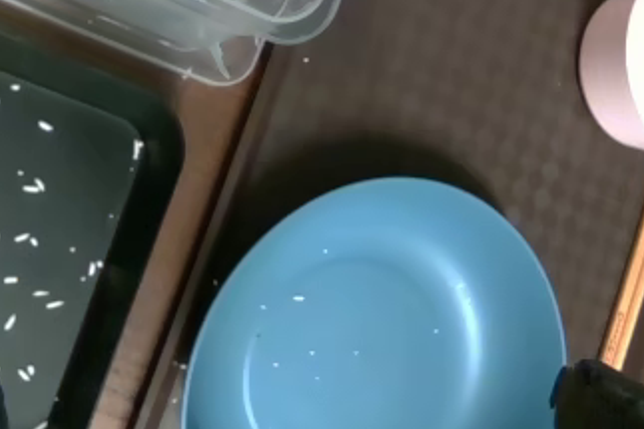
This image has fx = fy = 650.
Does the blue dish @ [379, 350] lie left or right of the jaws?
right
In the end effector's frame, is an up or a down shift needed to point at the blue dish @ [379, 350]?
down
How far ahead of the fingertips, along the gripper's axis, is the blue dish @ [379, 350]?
about 0.192 metres
